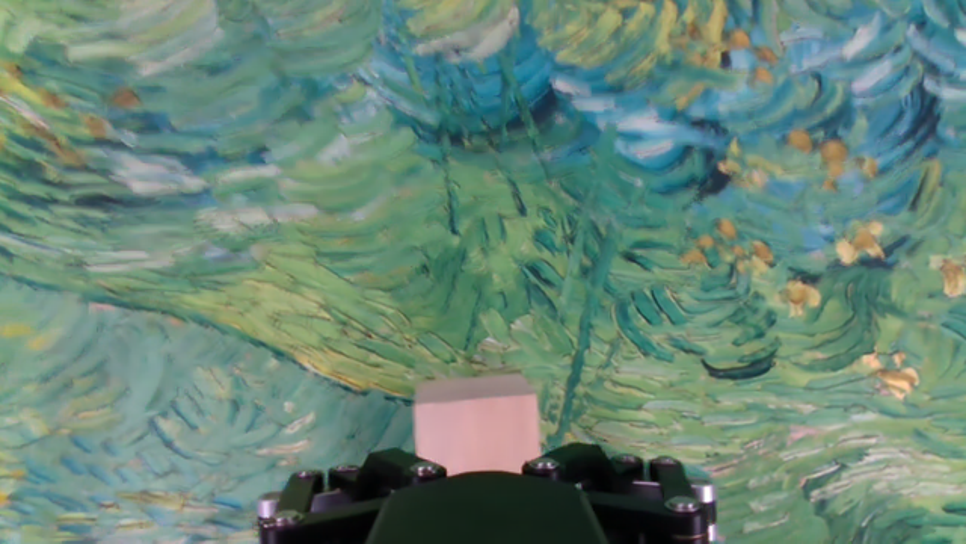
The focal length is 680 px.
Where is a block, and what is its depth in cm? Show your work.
Location: (474, 413)
Opposite edges: (414, 430), (537, 421)
Size in pixels = √((537 - 414)² + (430 - 421)²) = 123 px
Physical size ≈ 5.9 cm
Distance = focal length × physical size / size in pixels = 680 × 5.9 / 123 = 32.6 cm
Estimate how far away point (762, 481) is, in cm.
39.9
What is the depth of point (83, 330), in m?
0.364
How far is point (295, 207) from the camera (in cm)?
37.2
